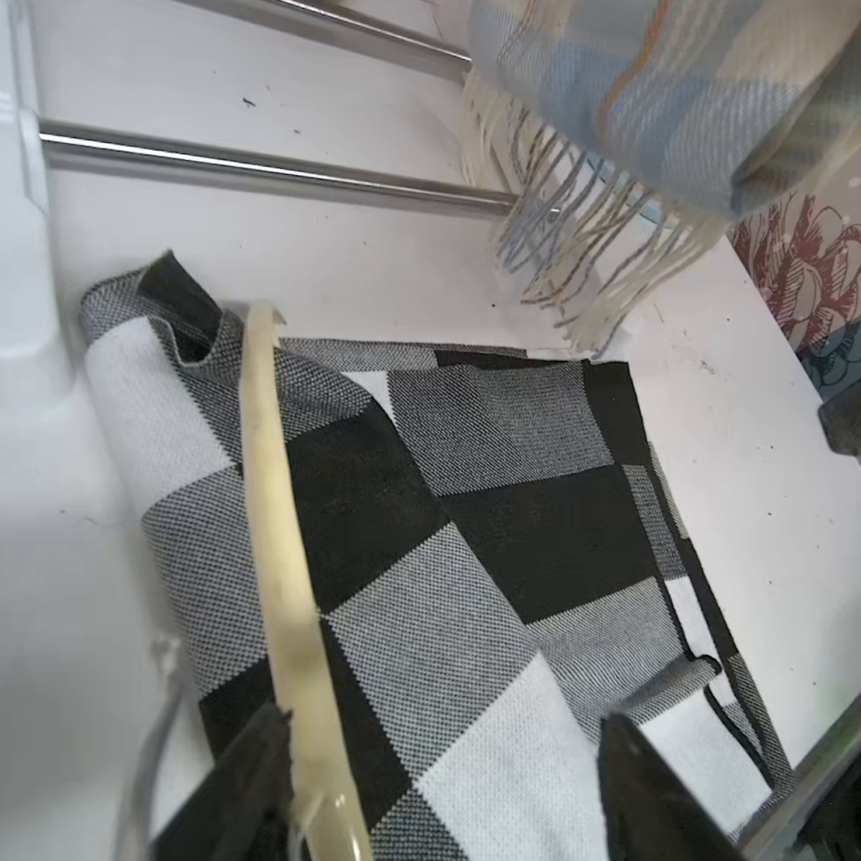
Q1. In order to align with the pale fringed scarf at (666, 85), should the arm translate left or right?
(A) right (B) left
A1. (A)

Q2. in the cam frame, jaws up or down toward the pale fringed scarf at (666, 85)
(A) down (B) up
A2. (B)

Q3. How far must the end effector move forward until its tips are level with the pale fringed scarf at (666, 85)?
(A) 14.9 cm (B) 21.6 cm (C) 31.2 cm
A3. (B)

